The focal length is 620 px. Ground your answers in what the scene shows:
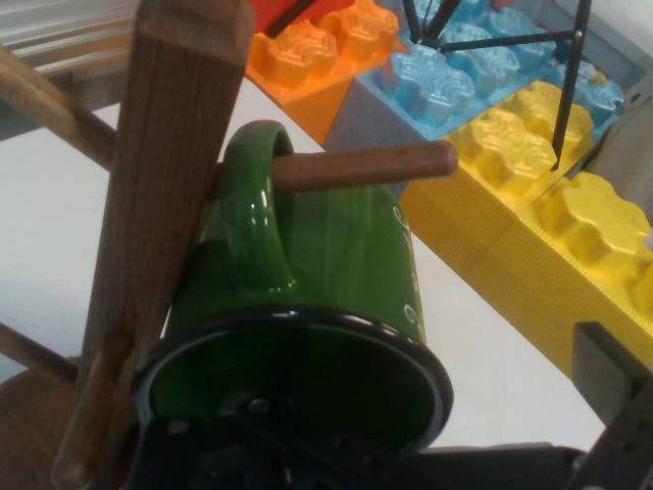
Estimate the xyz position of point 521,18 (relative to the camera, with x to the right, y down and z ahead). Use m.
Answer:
(0.364, -0.423, 1.170)

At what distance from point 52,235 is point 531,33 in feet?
3.227

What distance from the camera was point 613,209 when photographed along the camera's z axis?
2.703 feet

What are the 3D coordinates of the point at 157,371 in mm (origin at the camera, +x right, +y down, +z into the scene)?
(-44, 33, 160)

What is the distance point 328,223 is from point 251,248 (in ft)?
0.110

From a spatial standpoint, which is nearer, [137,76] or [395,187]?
[137,76]

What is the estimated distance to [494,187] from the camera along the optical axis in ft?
2.758

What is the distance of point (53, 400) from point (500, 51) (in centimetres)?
88.9

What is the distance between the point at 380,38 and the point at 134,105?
835 mm

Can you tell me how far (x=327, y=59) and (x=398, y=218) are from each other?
0.670 m

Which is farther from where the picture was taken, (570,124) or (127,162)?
(570,124)

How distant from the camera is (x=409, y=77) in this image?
2.866ft

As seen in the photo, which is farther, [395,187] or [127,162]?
[395,187]

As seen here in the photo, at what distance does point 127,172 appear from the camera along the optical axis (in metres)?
0.147

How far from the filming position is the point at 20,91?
0.464 ft

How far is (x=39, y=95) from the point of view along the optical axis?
0.468 feet

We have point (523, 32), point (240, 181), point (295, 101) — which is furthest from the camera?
point (523, 32)

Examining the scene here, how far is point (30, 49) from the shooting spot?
0.624 metres

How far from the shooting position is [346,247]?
175 millimetres

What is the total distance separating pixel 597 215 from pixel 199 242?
0.732m

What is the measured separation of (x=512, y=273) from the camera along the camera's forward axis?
2.808 ft

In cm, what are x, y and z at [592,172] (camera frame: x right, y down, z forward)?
(40.3, -11.0, 94.9)

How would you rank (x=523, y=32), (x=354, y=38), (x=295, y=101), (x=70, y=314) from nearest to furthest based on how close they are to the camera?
(x=70, y=314)
(x=295, y=101)
(x=354, y=38)
(x=523, y=32)
